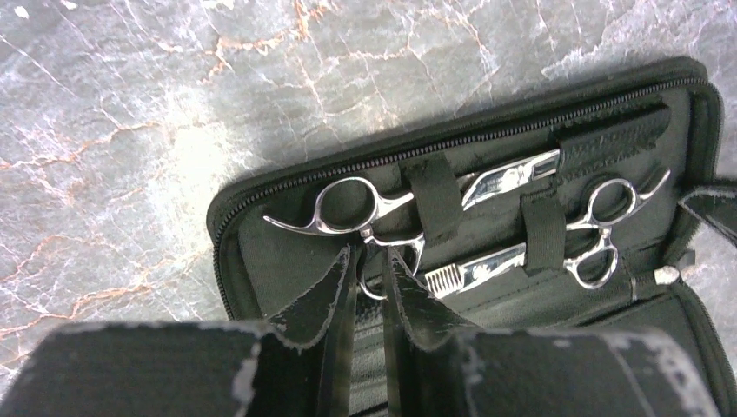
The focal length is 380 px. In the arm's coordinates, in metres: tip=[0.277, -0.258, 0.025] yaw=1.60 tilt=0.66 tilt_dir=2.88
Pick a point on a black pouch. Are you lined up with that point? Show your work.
Black pouch: at (630, 126)
Going straight down, the gripper lands at: (362, 243)
Offset right in the image ≈ 0.112 m
Offset up in the image ≈ 0.049 m
Image right, in the arm's axes = (cos(yaw), sin(yaw)) = (cos(1.60), sin(1.60)) = (-0.029, 1.000)
Image up, in the arm's axes = (-sin(yaw), cos(yaw)) = (-1.000, -0.029)
Move = offset right · image right + offset up · image up = 0.112 · (-0.029, 1.000) + 0.049 · (-1.000, -0.029) = (-0.052, 0.111) m
Goal = tip + move = (0.277, -0.258) + (-0.052, 0.111) = (0.225, -0.147) m
Length of the move = √((-0.052)² + 0.111²) = 0.123 m
Lined up (within 0.02 m)? 0.123 ≥ 0.02, so no
